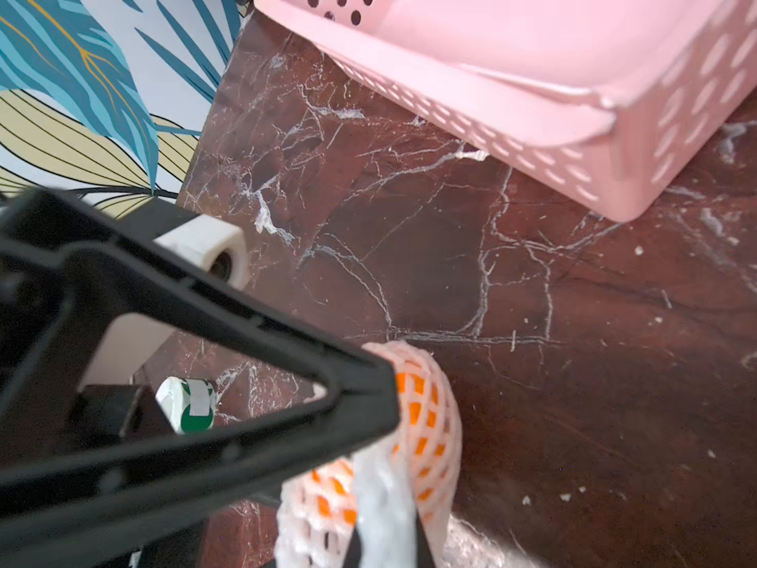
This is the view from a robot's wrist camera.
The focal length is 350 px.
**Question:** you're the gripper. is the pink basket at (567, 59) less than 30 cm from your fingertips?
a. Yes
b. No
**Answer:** a. Yes

